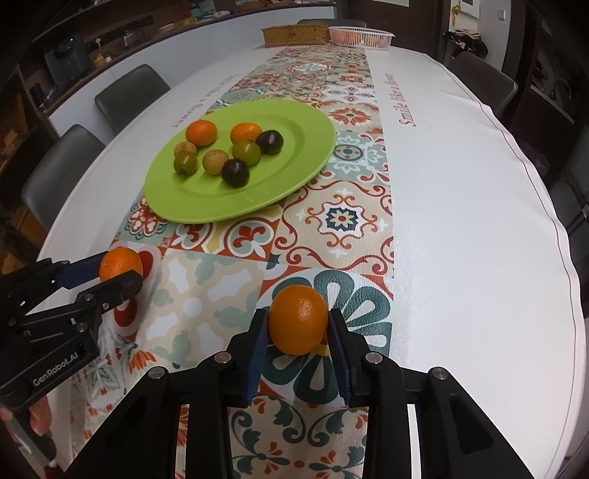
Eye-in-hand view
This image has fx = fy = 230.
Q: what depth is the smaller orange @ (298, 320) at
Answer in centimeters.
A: 11.0cm
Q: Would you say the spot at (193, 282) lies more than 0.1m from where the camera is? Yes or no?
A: yes
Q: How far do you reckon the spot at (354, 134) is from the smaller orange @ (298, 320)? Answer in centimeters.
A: 22.8cm
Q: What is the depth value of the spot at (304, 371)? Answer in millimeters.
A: 129mm
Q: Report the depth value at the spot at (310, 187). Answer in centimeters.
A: 20.0cm
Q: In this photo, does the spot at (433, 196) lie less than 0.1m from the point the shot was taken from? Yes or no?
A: no
